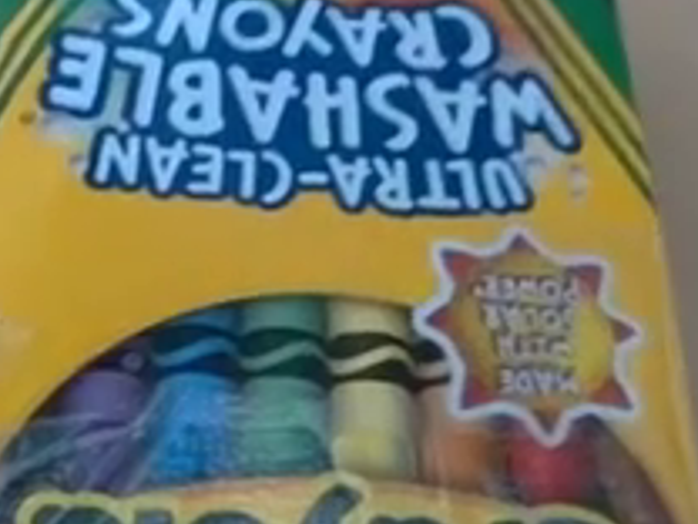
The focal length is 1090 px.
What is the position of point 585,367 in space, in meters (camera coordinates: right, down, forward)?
(0.021, 0.010, 0.103)

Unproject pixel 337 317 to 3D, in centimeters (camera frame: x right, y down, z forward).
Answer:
(-0.1, 0.5, 10.2)

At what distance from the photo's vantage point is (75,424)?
0.092 metres

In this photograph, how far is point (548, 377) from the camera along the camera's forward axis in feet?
0.334

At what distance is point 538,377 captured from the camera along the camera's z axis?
10.2 cm

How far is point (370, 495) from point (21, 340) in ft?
0.111

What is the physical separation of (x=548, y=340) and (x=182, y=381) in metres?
0.034

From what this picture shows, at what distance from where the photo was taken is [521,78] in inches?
4.72

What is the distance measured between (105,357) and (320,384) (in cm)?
1.9

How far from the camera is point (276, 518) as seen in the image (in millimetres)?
91

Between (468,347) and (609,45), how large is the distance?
4.1 centimetres

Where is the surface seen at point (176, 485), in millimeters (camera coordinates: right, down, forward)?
(-15, 19, 90)

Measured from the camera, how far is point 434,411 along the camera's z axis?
0.098 meters

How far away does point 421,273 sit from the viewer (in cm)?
10.6

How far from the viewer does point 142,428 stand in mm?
93

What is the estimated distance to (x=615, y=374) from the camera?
0.338 ft
